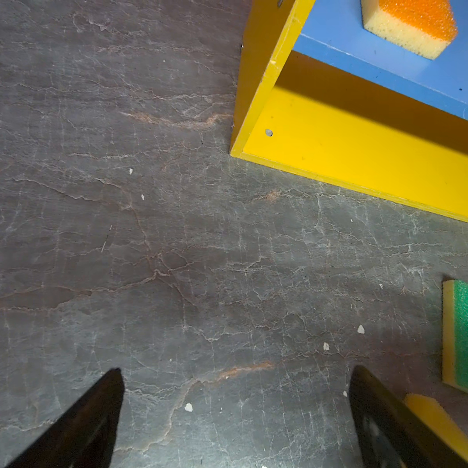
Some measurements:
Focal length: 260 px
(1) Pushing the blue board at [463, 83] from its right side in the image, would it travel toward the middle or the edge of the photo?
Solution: the middle
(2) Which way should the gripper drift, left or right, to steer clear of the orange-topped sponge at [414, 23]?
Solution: left
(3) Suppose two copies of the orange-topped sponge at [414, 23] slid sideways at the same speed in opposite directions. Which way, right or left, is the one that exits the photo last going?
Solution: left
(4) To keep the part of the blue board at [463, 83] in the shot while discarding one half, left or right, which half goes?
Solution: left
